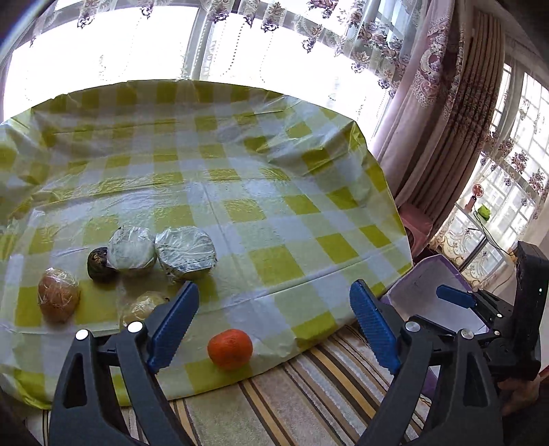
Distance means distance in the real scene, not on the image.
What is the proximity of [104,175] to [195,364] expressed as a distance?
37.5cm

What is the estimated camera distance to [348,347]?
0.692 ft

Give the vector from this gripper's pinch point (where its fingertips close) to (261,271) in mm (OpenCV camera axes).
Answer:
(-17, 17, 120)

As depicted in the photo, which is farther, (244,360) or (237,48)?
(237,48)

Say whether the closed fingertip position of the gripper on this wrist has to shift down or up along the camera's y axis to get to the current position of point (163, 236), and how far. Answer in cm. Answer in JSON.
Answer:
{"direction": "up", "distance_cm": 2.5}

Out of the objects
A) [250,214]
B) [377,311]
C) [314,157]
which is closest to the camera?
[377,311]

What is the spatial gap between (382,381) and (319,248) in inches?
8.10

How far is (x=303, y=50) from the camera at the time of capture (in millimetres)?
551

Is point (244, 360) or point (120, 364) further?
point (244, 360)

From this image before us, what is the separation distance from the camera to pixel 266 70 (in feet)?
1.86

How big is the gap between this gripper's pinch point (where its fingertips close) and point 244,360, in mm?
78

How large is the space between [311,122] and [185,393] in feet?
1.88

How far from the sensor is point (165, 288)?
0.20 m

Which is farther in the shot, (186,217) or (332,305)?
(186,217)

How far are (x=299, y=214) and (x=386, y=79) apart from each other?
1014 millimetres

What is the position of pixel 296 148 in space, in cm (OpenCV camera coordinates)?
(4.8, -18.7, 47.4)

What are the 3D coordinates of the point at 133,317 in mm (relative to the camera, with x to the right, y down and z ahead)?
(-120, 75, 137)

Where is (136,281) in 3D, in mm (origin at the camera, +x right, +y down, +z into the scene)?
(-151, 58, 188)

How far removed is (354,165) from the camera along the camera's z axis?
42.9 centimetres

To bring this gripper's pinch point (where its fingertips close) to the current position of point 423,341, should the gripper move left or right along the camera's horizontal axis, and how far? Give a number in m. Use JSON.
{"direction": "right", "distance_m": 0.055}

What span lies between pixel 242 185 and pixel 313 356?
304mm

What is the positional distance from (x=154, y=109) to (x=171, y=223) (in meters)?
0.39

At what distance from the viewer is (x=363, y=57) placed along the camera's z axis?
0.68m

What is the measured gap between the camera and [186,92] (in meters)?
0.46

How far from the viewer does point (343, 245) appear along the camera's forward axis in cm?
32.8

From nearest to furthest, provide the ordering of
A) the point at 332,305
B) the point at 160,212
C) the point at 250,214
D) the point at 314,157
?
the point at 332,305 → the point at 160,212 → the point at 250,214 → the point at 314,157

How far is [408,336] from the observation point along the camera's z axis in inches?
2.37
